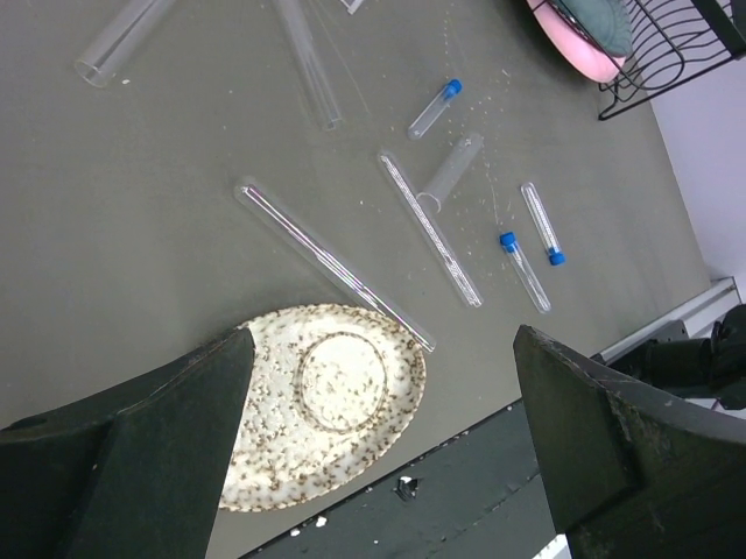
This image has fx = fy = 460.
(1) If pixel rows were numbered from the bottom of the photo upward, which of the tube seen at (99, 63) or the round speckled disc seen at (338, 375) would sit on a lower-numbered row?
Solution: the round speckled disc
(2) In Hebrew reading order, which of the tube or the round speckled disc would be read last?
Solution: the tube
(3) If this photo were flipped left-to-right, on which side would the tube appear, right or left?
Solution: right
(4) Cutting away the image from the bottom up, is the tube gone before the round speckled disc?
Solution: no
